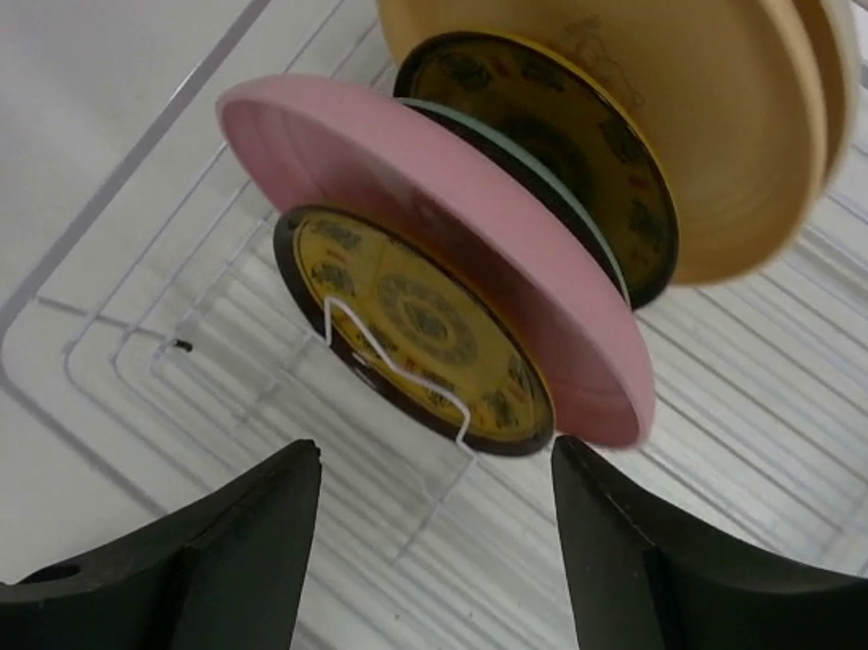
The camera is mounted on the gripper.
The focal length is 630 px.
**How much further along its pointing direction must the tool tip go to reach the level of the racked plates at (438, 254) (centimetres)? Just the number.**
9.2

